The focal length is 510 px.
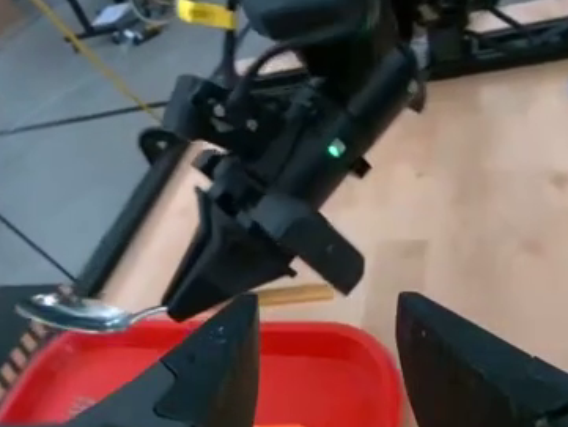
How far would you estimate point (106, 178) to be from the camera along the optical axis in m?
2.94

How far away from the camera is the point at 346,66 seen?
261 mm

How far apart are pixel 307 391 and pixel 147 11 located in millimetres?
5369

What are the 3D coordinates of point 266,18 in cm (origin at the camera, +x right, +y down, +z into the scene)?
(-0.8, -8.8, 23.2)

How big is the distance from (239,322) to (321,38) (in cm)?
18.8

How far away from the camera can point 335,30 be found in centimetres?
23.9

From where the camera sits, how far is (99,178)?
296.4 cm

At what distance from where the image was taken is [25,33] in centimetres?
602.5

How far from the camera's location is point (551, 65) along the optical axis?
61.9cm

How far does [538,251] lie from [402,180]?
0.17 m

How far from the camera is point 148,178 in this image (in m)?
0.72

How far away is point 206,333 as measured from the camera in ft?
0.27

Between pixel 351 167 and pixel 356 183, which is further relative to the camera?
pixel 356 183

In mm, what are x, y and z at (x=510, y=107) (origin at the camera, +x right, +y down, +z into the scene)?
(260, -121, 585)

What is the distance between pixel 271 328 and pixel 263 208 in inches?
7.76

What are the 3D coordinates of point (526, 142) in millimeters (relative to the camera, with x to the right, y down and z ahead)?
(254, -74, 533)

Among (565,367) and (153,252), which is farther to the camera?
(153,252)

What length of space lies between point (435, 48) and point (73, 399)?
0.59 meters

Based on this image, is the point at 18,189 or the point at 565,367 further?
the point at 18,189

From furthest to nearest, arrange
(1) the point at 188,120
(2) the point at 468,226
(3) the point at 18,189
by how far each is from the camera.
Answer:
(3) the point at 18,189 → (2) the point at 468,226 → (1) the point at 188,120

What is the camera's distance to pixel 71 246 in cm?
254.3

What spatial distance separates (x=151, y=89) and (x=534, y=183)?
355.2cm

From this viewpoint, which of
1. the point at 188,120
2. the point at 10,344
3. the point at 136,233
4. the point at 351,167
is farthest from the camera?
the point at 10,344
